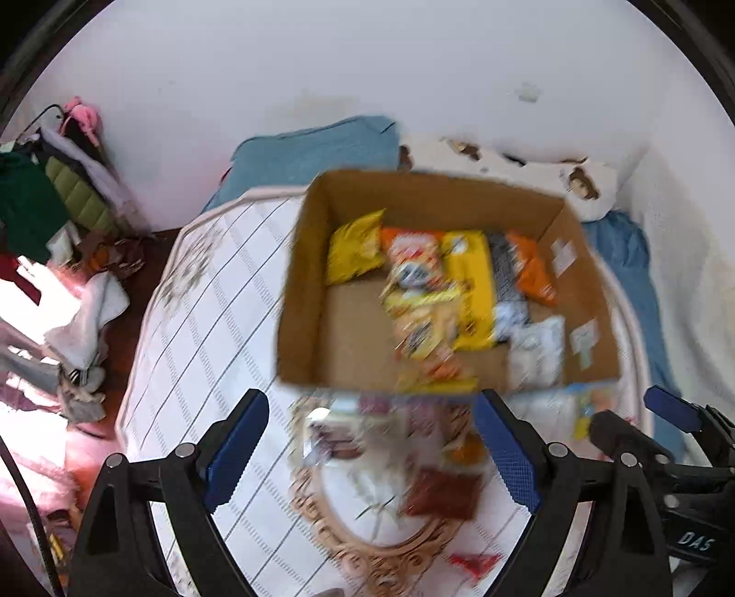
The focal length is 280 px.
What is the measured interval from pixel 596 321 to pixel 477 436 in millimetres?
189

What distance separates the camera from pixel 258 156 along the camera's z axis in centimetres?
96.9

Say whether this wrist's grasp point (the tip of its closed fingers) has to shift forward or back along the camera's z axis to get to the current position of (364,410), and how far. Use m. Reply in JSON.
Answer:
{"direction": "forward", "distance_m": 0.163}

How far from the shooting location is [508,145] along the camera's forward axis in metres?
0.936

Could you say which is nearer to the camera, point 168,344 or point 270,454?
point 270,454

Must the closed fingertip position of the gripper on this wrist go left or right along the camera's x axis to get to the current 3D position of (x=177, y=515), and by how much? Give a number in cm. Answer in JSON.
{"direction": "left", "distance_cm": 4.8}

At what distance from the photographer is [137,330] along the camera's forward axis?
1.210m

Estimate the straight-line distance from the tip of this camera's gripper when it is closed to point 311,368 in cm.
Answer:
17.6

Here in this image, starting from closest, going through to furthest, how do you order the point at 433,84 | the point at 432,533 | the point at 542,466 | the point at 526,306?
1. the point at 542,466
2. the point at 432,533
3. the point at 526,306
4. the point at 433,84

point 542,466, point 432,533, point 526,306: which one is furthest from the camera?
point 526,306

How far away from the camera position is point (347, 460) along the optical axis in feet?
0.887

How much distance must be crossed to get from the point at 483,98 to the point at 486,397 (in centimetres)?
114.0

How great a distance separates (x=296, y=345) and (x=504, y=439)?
0.203m

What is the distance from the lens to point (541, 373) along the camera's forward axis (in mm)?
268

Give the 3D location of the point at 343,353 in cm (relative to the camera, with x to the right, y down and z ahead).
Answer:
(-2.8, 4.7, 31.2)

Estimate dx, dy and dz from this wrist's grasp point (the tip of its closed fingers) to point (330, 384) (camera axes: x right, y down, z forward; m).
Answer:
(-0.040, 0.045, 0.167)

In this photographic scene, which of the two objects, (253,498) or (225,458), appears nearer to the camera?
(225,458)

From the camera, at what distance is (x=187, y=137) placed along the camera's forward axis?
0.940 m

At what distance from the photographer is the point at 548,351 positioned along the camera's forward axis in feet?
0.887

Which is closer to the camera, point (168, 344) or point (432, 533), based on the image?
point (432, 533)

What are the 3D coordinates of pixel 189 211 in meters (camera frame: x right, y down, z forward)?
(-1.075, -0.599, 1.375)

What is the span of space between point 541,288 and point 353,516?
35.4 cm

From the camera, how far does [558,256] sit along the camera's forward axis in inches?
12.54

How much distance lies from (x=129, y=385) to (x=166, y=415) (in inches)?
4.79

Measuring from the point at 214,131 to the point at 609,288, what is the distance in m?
1.462

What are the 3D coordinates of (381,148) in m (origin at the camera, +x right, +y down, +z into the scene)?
(0.048, -0.602, 0.925)

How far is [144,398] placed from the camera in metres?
0.290
